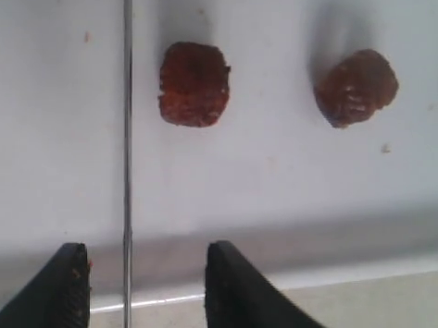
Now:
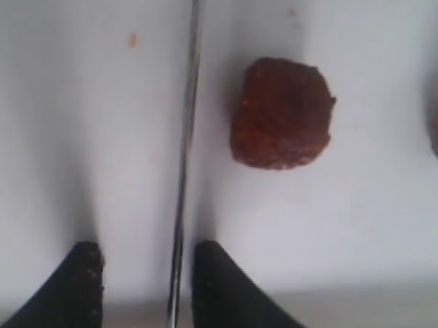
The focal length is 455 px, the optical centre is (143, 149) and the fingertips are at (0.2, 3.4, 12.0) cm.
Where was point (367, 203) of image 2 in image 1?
[274, 156]
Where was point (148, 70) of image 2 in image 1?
[98, 59]
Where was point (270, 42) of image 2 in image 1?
[186, 34]
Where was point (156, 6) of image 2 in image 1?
[100, 10]
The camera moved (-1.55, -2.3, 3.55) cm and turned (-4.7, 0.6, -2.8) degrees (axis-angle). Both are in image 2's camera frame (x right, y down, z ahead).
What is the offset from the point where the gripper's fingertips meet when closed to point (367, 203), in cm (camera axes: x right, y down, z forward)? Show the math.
Match in image 1: (274, 156)
Lens distortion: small
Without the rotation = (274, 156) rotated by (4.7, -0.6, 2.8) degrees = (269, 125)
Parallax in x = 269 - 367 = -98 px
Pixels from centre = 269 - 143 = 126 px
Depth = (focal length · move right - pixels from centre · move ahead) / parallax = (455 · (-1.55) - 126 · 3.55) / (-98) = (-705.25 - 447.3) / (-98) = -1152.55 / (-98) = 11.8 cm
Right of the camera = (x - centre x) · depth / focal length = (367 - 143) · 11.8 / 455 = 5.8 cm
Down from the camera = (y - centre y) · depth / focal length = (203 - 149) · 11.8 / 455 = 1.4 cm
Offset = (right, down, depth) - fingertips = (5.8, 1.4, 11.8) - (0.2, 3.4, 12.0) = (5.6, -2.0, -0.2) cm
Between the fingers? no
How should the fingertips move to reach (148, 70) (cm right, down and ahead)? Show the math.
Match in image 1: (98, 59)
Lens distortion: small
Without the rotation = (98, 59) rotated by (4.7, -0.6, 2.8) degrees = (98, 17)
Parallax in y = 17 - 70 = -53 px
Pixels from centre = 17 - 149 = -132 px
Depth = (focal length · move down - pixels from centre · move ahead) / parallax = (455 · (-2.3) - (-132) · 3.55) / (-53) = (-1046.5 - (-468.6)) / (-53) = -577.9 / (-53) = 10.9 cm
Right of the camera = (x - centre x) · depth / focal length = (148 - 143) · 10.9 / 455 = 0.1 cm
Down from the camera = (y - centre y) · depth / focal length = (70 - 149) · 10.9 / 455 = -1.9 cm
Offset = (right, down, depth) - fingertips = (0.1, -1.9, 10.9) - (0.2, 3.4, 12.0) = (-0.1, -5.3, -1.1) cm
Between the fingers? no
